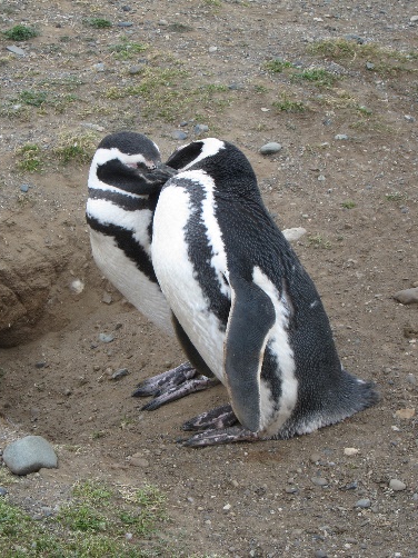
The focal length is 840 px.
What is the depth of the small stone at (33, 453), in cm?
300.4
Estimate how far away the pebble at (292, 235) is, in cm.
443.4
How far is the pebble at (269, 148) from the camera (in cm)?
500.0
